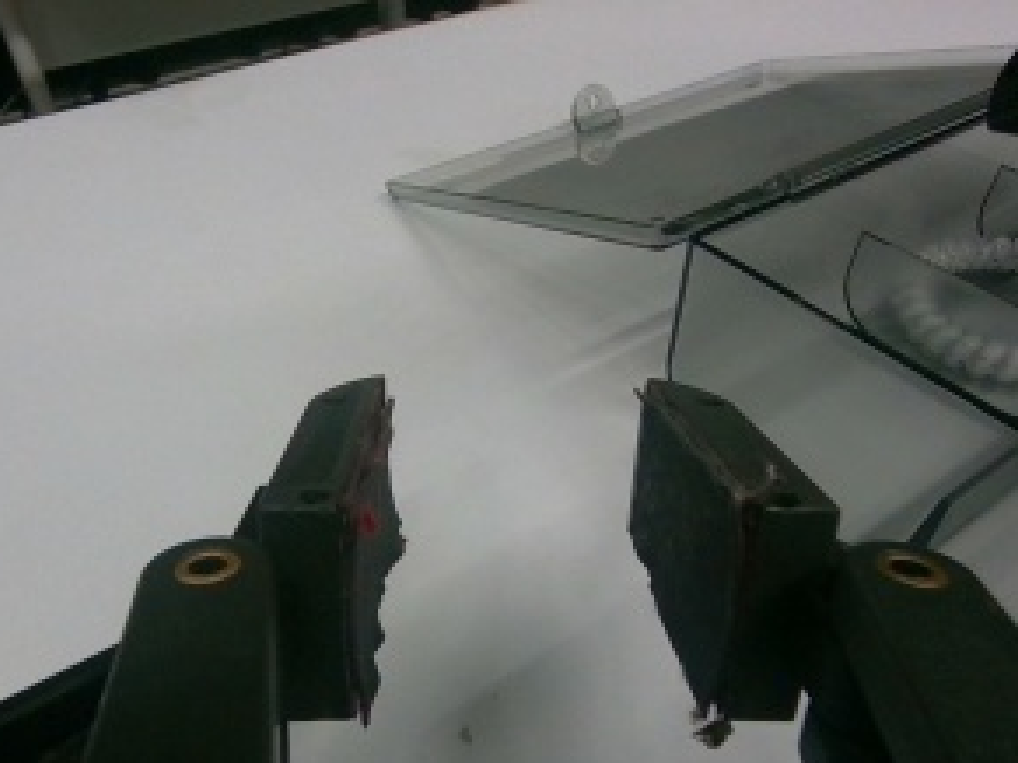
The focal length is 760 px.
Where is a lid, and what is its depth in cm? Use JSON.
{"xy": [659, 166], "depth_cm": 25.6}
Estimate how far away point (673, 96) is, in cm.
30.1
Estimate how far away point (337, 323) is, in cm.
20.4
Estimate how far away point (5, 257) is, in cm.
23.3
